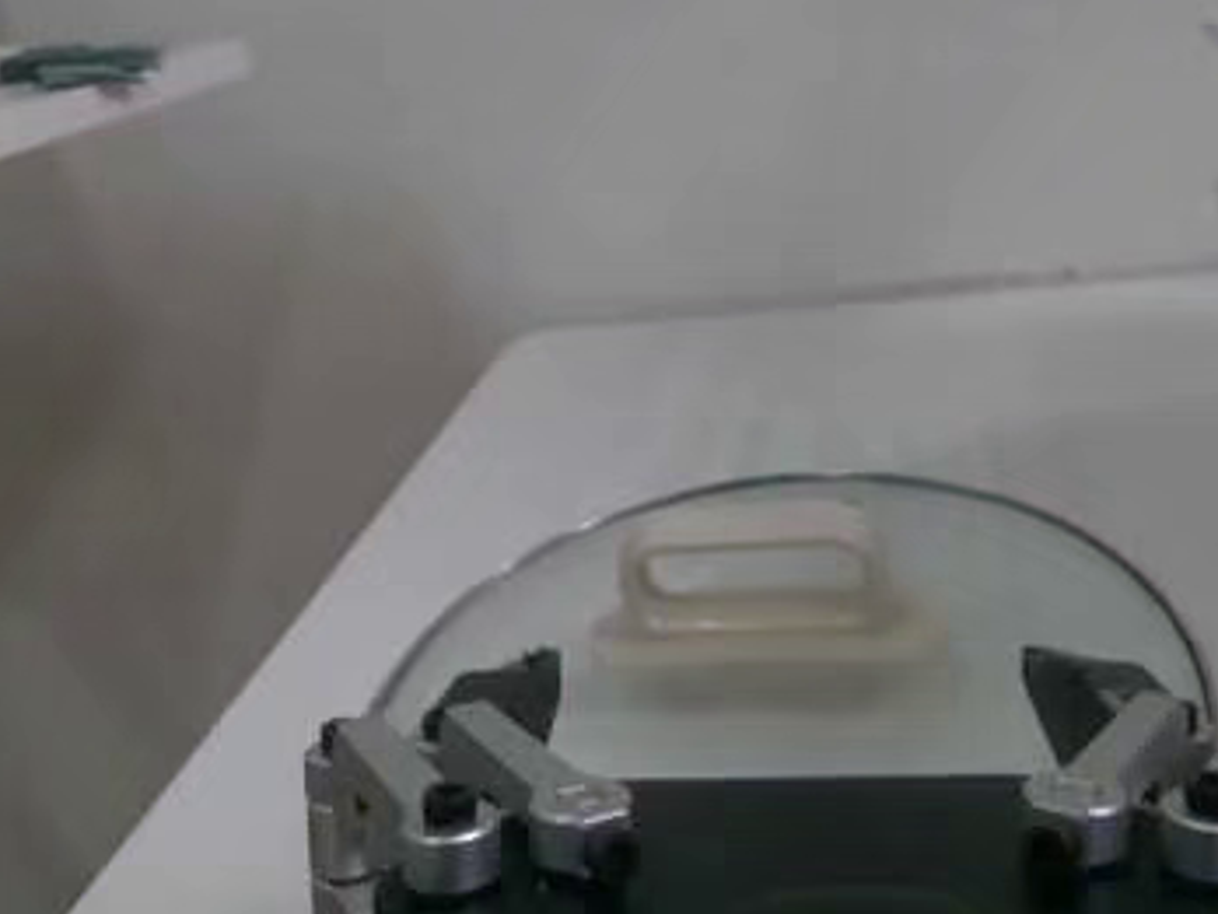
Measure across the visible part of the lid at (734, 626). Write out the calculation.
Real span: about 28.3 cm
Opposite edges: (432, 626), (1181, 626)
Span in the image = 1181 - 432 = 749 px
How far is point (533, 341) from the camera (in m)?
0.758
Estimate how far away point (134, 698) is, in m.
0.977
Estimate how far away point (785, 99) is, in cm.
69.2
